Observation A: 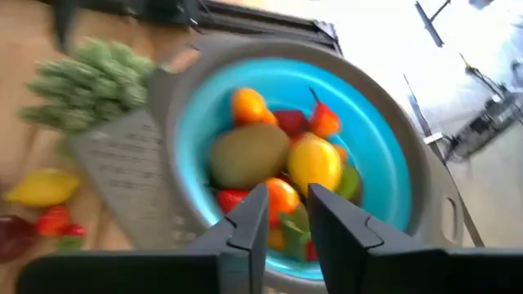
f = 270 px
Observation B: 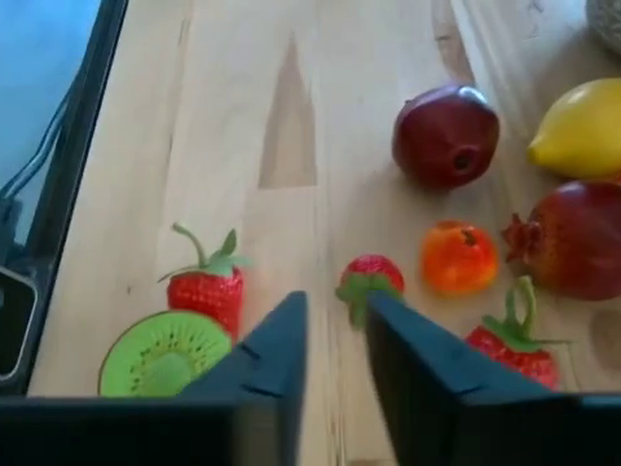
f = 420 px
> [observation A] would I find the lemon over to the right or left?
left
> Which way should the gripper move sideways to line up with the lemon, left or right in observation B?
right
